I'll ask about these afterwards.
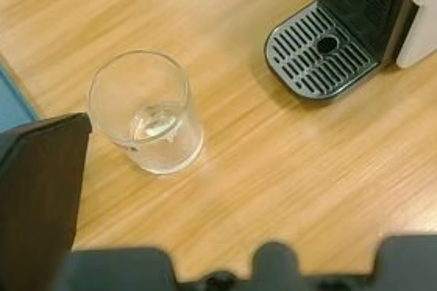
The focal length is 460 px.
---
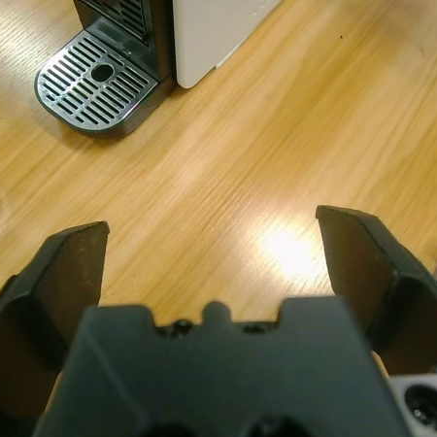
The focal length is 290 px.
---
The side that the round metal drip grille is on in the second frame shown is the left.
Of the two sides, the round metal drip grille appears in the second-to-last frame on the right.
